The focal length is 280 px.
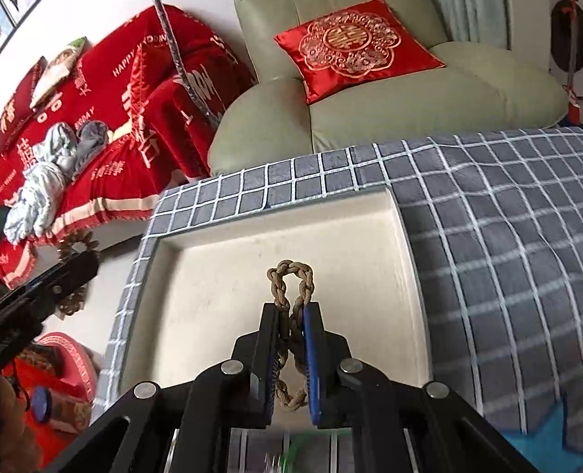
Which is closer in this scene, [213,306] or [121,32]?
[213,306]

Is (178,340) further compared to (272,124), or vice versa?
(272,124)

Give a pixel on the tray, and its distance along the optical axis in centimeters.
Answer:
(222, 296), 29.0 centimeters

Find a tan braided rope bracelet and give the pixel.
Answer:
[291,284]

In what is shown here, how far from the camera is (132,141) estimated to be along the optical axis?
0.935 metres

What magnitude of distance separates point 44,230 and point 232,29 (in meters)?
1.391

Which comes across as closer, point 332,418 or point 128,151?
point 332,418

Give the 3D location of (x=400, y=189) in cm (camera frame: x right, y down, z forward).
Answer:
(12.4, -5.4, 30.3)

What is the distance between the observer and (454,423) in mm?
48

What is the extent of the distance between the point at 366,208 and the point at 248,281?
5.68 inches

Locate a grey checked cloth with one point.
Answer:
(527, 250)

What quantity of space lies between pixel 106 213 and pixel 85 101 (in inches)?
31.15

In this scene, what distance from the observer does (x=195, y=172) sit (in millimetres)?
839

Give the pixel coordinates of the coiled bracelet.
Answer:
(77, 245)

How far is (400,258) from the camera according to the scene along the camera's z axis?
0.248 m

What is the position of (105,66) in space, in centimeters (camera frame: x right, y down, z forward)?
(-96.1, -89.4, 103.6)

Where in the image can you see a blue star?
[545,443]

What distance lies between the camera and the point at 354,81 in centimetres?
65.7

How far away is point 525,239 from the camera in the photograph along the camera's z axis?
0.211 m

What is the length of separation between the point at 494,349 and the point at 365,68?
28.38 inches

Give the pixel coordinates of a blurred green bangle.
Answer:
(310, 447)

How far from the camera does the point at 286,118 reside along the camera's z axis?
635 mm

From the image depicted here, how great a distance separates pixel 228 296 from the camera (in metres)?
0.288
